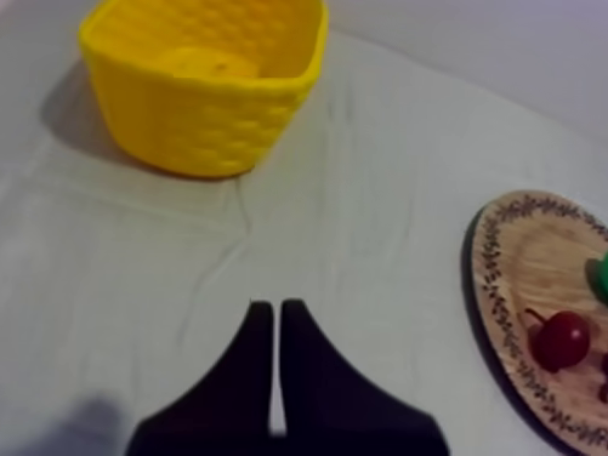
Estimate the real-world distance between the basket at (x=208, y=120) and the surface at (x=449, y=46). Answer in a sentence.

The distance of the basket at (x=208, y=120) from the surface at (x=449, y=46) is about 0.466 metres.

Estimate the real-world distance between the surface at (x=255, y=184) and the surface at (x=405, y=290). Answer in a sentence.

The distance of the surface at (x=255, y=184) from the surface at (x=405, y=290) is about 0.163 metres.

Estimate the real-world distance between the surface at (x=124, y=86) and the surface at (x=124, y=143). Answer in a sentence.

The distance of the surface at (x=124, y=86) from the surface at (x=124, y=143) is about 0.071 metres.

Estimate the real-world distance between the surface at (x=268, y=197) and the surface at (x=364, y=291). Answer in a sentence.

The distance of the surface at (x=268, y=197) from the surface at (x=364, y=291) is about 0.120 metres.

